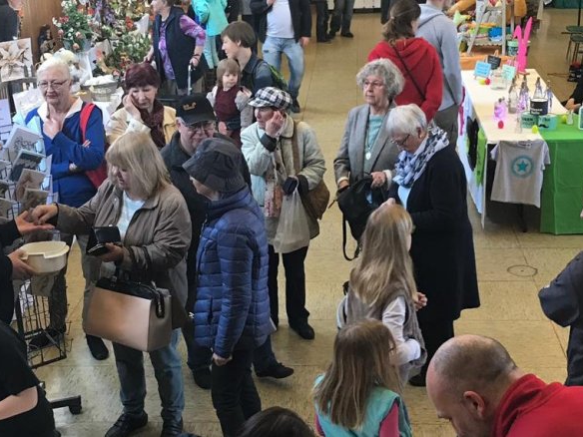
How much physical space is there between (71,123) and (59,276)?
0.83 meters

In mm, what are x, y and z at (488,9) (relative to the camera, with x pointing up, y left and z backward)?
(2184, -2059, -8992)

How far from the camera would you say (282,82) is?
19.7ft

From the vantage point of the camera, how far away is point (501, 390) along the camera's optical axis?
6.92 ft

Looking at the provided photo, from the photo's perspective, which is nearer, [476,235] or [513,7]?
[476,235]

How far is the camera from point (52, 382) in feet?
15.1

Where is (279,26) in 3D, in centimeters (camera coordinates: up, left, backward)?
(205, 13, -919)

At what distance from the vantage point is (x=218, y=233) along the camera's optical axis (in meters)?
3.32

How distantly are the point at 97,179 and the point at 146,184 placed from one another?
1.18 meters

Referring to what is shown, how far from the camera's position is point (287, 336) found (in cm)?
500

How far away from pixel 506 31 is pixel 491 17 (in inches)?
22.4

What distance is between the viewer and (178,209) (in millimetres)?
3653

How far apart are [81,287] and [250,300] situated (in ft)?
8.63

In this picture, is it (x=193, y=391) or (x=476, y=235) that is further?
(x=476, y=235)

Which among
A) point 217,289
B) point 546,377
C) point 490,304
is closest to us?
point 217,289

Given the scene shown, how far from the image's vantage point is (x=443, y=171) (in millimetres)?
3948

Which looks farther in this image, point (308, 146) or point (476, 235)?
point (476, 235)

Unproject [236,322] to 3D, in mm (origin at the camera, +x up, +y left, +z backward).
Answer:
(-407, 216, -3359)

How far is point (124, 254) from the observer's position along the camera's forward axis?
3513 mm

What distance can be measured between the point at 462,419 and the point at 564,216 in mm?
4440

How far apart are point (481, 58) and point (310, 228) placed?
463cm

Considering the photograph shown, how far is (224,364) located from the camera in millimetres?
3440

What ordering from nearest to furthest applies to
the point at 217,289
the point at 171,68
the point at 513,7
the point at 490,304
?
the point at 217,289
the point at 490,304
the point at 171,68
the point at 513,7
